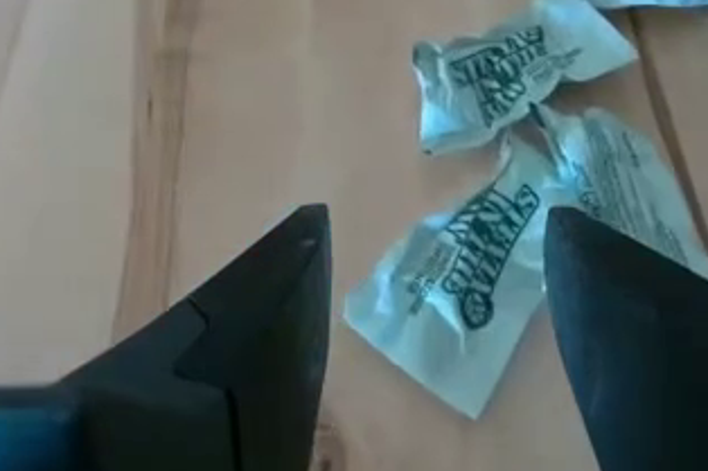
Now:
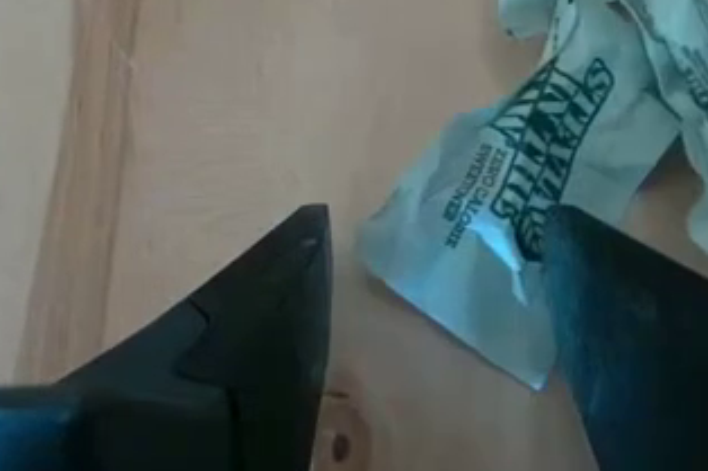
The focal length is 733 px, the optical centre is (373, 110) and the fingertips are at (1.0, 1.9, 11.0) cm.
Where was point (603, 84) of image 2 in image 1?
[531, 204]
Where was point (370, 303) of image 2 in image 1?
[351, 351]
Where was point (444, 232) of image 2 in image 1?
[408, 302]
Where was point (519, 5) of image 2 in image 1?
[438, 134]
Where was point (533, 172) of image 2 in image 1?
[474, 262]
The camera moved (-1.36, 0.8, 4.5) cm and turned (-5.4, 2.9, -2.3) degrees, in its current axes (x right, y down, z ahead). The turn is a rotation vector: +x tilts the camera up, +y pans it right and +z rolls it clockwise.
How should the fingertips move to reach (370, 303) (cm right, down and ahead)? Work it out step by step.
Same point in image 1: (351, 351)
Lens distortion: small
With the camera's turn undone = (351, 351) rotated by (5.4, -2.9, 2.3) degrees = (307, 275)
Disparity in x = 307 − 370 = -63 px
Pixels from centre = 307 − 373 = -66 px
Depth = (focal length × move right − pixels from centre × move ahead) / disparity = (733 × (-1.36) − (-66) × 4.5) / (-63) = (-996.88 − (-297)) / (-63) = -699.88 / (-63) = 11.1 cm
Right of the camera = (x − centre x) × depth / focal length = (370 − 373) × 11.1 / 733 = 0.0 cm
Down from the camera = (y − centre y) × depth / focal length = (303 − 110) × 11.1 / 733 = 2.9 cm
Offset = (right, down, depth) − fingertips = (0.0, 2.9, 11.1) − (1.0, 1.9, 11.0) = (-1.0, 1.0, 0.1) cm
Is that point where the fingertips would close? yes
